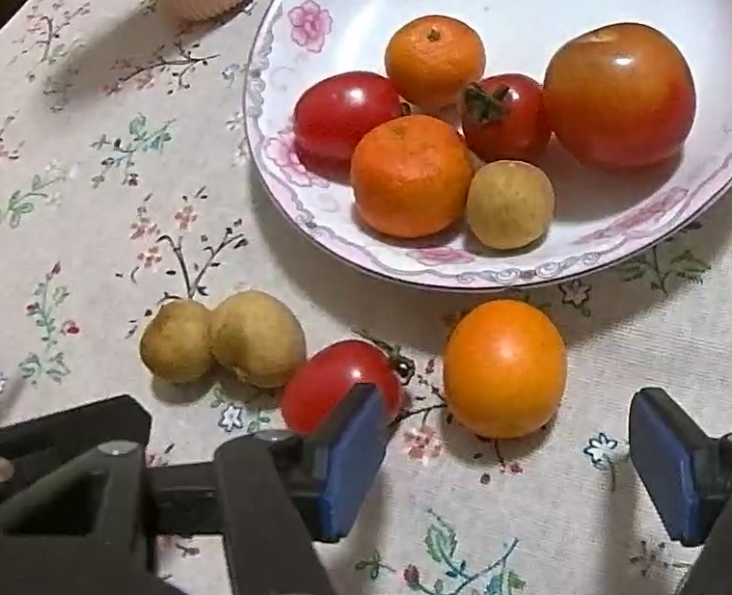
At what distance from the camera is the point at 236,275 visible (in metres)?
0.24

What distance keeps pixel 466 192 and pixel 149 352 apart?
0.354 ft

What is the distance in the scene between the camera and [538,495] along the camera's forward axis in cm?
17.6

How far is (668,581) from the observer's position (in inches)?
6.07

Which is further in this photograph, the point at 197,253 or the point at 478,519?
the point at 197,253

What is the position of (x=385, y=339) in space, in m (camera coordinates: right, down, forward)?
(0.006, 0.013, 0.213)

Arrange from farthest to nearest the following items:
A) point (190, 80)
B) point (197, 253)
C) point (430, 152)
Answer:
point (190, 80)
point (197, 253)
point (430, 152)

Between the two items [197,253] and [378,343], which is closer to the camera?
[378,343]

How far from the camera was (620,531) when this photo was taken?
0.540 feet

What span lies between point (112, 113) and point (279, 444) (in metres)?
0.26

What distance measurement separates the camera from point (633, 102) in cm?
17.2

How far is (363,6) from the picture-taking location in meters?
0.26

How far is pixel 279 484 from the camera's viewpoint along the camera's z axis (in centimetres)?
8.8

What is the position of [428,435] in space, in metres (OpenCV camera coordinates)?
(0.016, 0.038, 0.195)

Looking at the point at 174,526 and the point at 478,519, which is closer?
the point at 174,526

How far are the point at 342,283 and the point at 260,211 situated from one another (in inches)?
1.84

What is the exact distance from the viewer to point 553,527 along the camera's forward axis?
0.561ft

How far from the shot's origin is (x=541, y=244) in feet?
0.64

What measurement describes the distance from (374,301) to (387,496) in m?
0.06

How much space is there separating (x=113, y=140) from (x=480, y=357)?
209 mm

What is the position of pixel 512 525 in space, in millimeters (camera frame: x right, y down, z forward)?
(36, 59, 175)

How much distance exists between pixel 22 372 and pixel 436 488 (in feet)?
0.55

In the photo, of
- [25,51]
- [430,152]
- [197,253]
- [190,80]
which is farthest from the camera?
[25,51]
